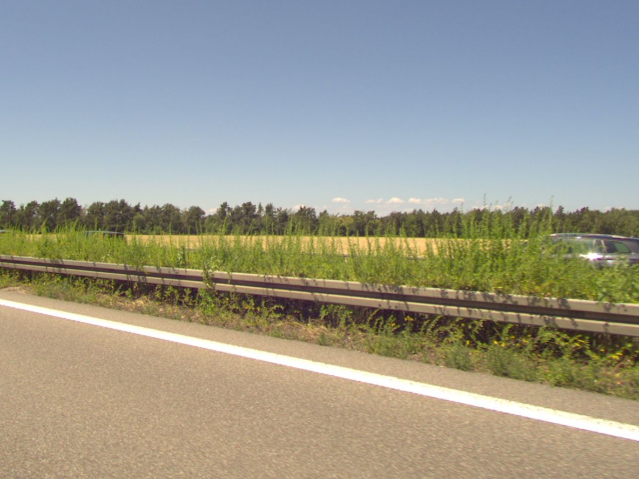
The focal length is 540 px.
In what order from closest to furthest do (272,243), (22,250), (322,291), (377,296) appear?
(377,296) → (322,291) → (272,243) → (22,250)

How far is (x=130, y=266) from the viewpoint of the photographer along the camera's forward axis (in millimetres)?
9385

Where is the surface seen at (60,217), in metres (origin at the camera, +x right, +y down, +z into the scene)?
(-5.96, -0.48, 11.80)

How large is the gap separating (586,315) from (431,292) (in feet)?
5.07

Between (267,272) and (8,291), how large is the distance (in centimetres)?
690

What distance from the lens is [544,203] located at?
602cm

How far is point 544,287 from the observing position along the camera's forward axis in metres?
5.78

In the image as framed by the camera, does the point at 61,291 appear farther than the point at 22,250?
No

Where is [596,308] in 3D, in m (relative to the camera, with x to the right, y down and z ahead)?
(2.63, 0.64, 5.60)

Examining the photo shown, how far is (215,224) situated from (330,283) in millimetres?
3014

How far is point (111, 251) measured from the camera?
10.9 m

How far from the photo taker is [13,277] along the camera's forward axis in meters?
12.2

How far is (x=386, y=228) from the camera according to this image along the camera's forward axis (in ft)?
24.7

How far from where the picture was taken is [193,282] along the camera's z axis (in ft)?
28.6

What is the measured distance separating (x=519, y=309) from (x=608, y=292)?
0.82m

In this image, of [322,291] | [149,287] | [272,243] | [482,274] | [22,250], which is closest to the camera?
[482,274]

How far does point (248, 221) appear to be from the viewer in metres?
9.10

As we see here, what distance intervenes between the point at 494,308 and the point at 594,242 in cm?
120

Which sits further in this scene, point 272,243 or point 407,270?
point 272,243

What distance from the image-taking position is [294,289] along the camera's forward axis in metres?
7.65

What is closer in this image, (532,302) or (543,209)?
(532,302)

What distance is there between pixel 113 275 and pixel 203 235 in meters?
1.96

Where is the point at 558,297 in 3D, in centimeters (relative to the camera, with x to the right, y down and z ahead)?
(233, 54, 569)
